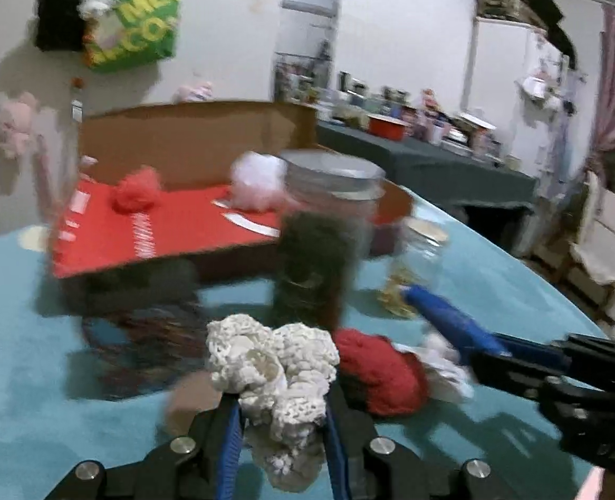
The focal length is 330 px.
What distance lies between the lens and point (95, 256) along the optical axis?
0.263 m

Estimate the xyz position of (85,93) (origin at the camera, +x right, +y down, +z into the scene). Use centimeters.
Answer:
(-83.2, -65.9, 94.0)

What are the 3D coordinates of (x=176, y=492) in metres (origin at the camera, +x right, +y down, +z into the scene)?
(-0.028, 0.052, 0.052)

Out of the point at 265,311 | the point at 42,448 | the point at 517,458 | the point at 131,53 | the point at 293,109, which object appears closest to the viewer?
the point at 42,448

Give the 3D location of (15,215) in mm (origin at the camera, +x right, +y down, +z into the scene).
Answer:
(-1236, -219, 965)

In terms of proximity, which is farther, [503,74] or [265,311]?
[503,74]

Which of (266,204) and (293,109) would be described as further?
(293,109)

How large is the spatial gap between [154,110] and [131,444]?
0.418m

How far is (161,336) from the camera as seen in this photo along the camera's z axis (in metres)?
0.152

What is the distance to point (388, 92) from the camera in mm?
1463

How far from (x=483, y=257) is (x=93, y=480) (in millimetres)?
478

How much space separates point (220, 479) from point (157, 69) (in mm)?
1385

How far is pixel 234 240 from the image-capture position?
342mm

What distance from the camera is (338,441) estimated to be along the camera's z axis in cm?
7.6

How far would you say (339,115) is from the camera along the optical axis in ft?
4.456

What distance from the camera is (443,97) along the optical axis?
1.768 meters

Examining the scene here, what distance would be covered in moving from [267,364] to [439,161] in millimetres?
1099

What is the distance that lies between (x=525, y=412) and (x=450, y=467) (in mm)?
91

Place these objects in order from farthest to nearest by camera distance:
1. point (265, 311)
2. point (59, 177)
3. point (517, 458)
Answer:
point (59, 177), point (265, 311), point (517, 458)

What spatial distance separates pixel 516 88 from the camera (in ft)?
4.781

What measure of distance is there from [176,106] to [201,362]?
0.380m

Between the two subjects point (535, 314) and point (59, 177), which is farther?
point (59, 177)

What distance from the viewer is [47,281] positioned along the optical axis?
0.797ft
